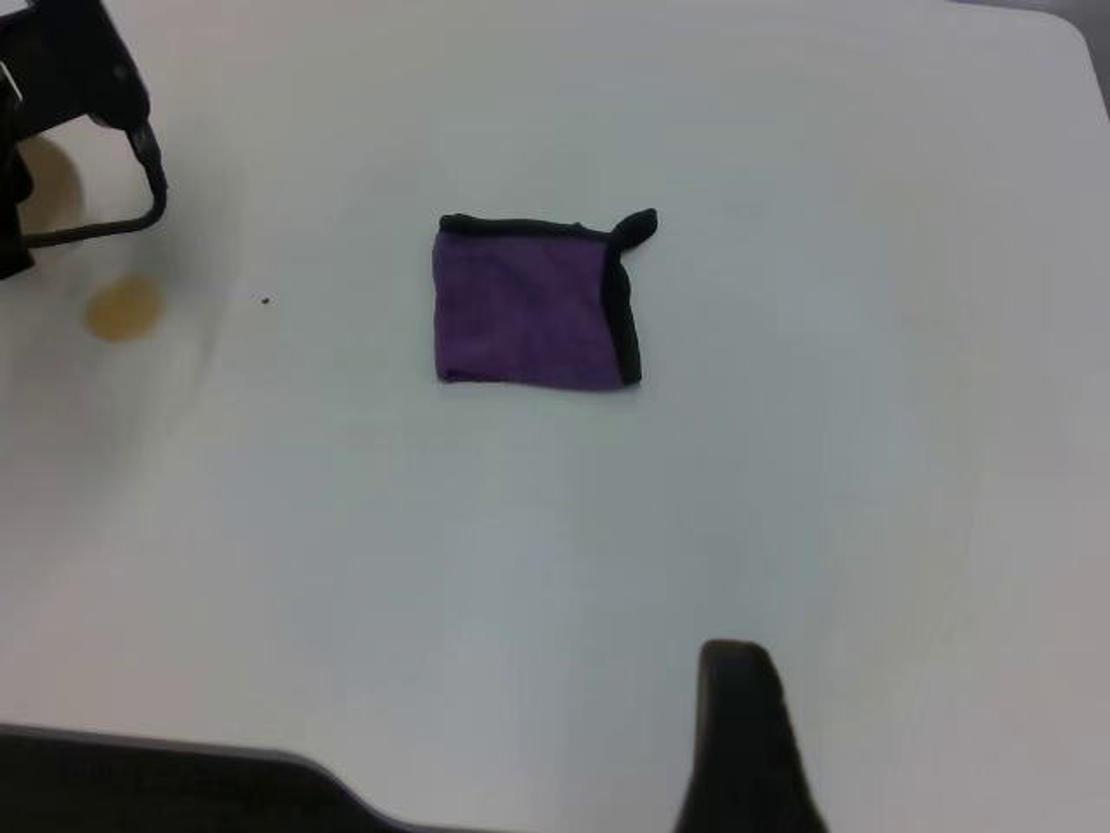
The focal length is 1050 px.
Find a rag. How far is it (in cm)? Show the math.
Pixel: (529, 313)
Edges: (436, 300), (630, 300)
Span in pixels = 630 - 436 = 194 px
Actual span ≈ 10.9 cm
Distance from the camera = focal length × actual span / span in pixels = 1050 × 10.9 / 194 = 59.0 cm
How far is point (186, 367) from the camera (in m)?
0.566
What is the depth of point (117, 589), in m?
0.498
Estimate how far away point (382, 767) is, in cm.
46.1
